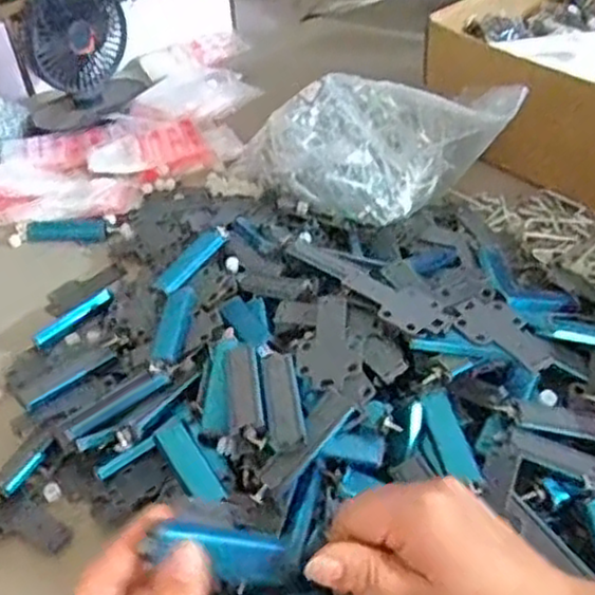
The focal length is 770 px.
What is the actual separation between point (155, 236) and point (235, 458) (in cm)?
30.0

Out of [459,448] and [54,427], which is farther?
[54,427]

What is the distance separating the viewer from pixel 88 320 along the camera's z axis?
0.636 m

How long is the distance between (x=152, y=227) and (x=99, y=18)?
0.957 ft

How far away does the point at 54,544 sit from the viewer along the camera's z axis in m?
0.493

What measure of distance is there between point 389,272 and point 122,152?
1.247 feet

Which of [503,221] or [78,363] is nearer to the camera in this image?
[78,363]

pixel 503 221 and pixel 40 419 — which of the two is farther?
pixel 503 221

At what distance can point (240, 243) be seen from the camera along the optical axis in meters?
0.651

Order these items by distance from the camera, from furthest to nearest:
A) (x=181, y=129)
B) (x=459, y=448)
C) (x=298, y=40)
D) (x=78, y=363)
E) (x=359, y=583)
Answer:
(x=298, y=40)
(x=181, y=129)
(x=78, y=363)
(x=459, y=448)
(x=359, y=583)

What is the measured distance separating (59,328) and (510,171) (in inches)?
17.87

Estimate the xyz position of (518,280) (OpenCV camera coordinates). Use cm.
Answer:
(18.1, -1.4, 62.9)

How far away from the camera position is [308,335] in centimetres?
52.3

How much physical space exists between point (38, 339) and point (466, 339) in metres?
0.343

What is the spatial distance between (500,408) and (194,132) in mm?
483

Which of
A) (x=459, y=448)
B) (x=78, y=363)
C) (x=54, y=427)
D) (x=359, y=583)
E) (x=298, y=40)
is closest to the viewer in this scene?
(x=359, y=583)

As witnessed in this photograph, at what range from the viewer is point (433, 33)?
773 millimetres

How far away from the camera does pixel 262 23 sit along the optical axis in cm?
121.0

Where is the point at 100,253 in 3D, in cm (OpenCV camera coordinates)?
(-18.5, -4.2, 72.8)

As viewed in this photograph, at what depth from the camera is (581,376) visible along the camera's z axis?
53.3cm

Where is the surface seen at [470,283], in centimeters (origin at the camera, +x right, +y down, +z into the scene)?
(12.7, -1.0, 56.4)

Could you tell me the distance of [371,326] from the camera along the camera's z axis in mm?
525

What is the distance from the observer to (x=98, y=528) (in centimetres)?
50.1
